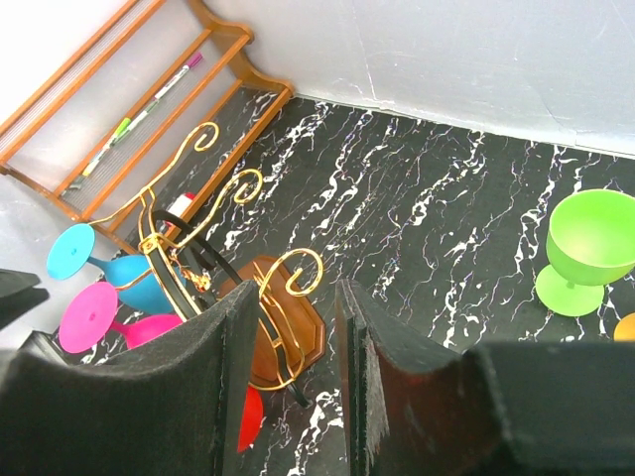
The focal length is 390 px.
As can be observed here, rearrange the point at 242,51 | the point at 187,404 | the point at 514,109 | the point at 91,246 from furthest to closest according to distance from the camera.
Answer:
1. the point at 242,51
2. the point at 514,109
3. the point at 91,246
4. the point at 187,404

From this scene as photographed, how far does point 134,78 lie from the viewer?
775 mm

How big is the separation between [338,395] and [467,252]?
0.273 metres

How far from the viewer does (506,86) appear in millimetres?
575

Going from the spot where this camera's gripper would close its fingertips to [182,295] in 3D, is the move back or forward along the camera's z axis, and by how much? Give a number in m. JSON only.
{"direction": "forward", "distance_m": 0.204}

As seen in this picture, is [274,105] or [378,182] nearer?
[378,182]

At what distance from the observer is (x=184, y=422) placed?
62 millimetres

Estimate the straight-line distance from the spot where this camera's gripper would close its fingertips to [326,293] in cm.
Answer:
47.0

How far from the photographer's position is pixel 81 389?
0.130 ft

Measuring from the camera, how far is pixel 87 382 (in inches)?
1.60

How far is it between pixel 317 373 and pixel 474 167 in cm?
40.3

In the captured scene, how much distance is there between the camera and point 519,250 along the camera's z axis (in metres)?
0.538

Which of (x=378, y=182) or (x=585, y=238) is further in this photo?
(x=378, y=182)

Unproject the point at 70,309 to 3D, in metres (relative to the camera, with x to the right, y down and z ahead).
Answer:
(-0.264, 0.073, 0.412)

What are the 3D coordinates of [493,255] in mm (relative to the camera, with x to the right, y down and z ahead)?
(247, 19, 548)

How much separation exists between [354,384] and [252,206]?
67.5cm

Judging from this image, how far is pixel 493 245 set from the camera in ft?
1.817

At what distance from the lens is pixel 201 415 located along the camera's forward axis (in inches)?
2.83

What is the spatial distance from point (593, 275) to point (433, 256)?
234 mm

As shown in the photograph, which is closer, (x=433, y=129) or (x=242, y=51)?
(x=433, y=129)

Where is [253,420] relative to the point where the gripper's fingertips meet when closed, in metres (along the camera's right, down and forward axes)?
(-0.066, 0.187, 0.292)

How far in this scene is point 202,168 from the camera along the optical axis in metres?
0.857

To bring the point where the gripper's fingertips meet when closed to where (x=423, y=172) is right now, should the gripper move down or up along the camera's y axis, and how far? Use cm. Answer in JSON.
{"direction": "up", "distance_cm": 13.3}

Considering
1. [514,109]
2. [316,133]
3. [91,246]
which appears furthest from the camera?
[316,133]

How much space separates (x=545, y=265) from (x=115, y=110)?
805 millimetres

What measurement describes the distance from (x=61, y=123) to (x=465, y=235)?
73.1 cm

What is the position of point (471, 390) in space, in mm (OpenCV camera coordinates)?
(16, 15, 39)
